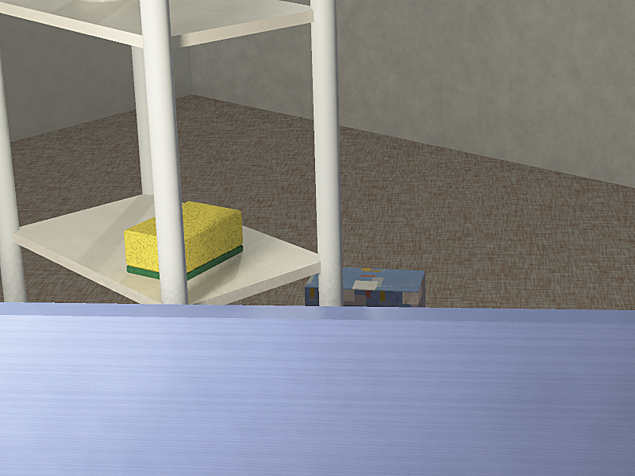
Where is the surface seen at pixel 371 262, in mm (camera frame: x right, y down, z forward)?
(143, 67, 3682)

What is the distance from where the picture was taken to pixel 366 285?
153.1cm

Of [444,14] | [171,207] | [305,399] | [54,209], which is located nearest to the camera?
[305,399]

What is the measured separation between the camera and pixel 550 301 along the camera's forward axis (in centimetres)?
339.4

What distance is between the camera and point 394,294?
1.515 m

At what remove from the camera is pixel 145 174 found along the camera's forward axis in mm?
1370

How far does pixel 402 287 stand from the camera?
1521 mm

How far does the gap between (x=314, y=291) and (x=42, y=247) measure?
383mm

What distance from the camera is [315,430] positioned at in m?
0.837

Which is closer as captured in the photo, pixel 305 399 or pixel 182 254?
pixel 305 399

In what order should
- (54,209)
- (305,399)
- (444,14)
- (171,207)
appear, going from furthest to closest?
(444,14) → (54,209) → (171,207) → (305,399)

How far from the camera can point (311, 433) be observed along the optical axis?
0.838 m

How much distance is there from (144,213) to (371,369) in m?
0.551

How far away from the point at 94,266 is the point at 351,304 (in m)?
0.412

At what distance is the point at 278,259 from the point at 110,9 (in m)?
0.255

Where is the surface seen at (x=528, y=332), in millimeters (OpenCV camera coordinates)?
(123, 55, 801)

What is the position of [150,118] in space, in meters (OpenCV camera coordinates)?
(-0.125, -0.090, 1.032)

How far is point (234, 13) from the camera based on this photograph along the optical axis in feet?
3.628

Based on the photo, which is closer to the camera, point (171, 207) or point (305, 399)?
point (305, 399)

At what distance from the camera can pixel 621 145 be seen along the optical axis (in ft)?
13.839

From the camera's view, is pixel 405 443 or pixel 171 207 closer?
pixel 405 443

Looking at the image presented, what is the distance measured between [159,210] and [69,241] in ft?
0.737

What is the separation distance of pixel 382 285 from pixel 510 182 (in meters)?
2.848
